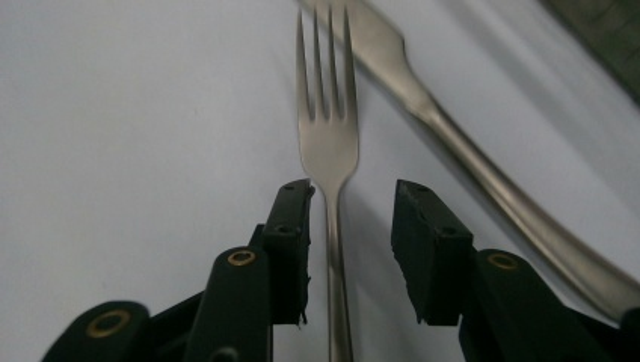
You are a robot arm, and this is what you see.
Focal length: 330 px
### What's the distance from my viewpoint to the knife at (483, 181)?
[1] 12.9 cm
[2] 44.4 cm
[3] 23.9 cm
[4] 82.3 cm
[1] 12.9 cm

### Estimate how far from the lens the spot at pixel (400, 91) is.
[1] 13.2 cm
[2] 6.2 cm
[1] 13.2 cm

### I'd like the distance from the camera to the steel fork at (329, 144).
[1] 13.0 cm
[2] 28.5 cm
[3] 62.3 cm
[1] 13.0 cm

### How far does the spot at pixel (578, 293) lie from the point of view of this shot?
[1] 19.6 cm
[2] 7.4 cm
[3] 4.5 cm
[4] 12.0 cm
[4] 12.0 cm

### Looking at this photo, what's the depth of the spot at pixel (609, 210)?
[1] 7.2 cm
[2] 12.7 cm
[2] 12.7 cm

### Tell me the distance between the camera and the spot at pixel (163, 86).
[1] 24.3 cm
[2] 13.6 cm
[2] 13.6 cm

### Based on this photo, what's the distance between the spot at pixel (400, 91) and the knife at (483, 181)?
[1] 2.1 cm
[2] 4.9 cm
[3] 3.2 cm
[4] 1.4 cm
[2] 4.9 cm

